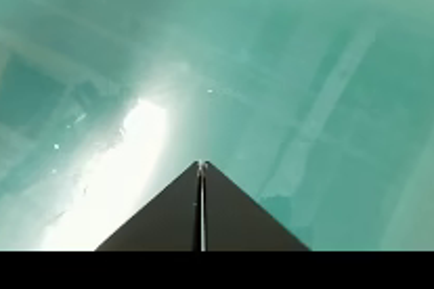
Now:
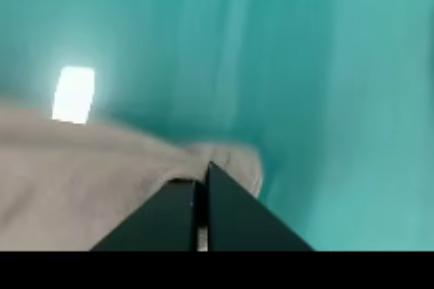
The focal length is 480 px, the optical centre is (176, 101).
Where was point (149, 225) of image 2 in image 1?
on the gripper
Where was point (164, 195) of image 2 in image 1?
on the gripper
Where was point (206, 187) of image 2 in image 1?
on the gripper
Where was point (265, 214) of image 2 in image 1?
on the gripper
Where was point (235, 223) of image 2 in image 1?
on the gripper
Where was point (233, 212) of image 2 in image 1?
on the gripper
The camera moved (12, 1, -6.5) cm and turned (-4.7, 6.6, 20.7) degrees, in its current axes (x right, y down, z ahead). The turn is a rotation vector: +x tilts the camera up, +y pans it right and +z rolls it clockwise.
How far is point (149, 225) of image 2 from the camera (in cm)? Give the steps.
Match in image 1: it moves with the camera, so can't triangulate
Estimated depth: about 11.7 cm
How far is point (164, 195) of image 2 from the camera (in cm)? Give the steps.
Match in image 1: it moves with the camera, so can't triangulate
Estimated depth: about 13.7 cm
